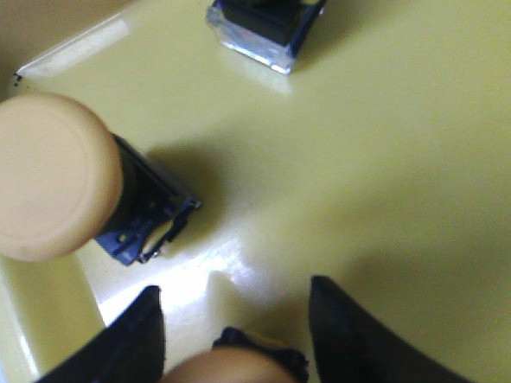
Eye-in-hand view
The yellow button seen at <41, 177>, compared to the yellow tray seen at <356, 169>, appears on the left side in the image.
Camera depth of the yellow button relative to the yellow tray seen at <356, 169>: closer.
Gripper direction (vertical, image) to get closer to the yellow tray seen at <356, 169>: up.
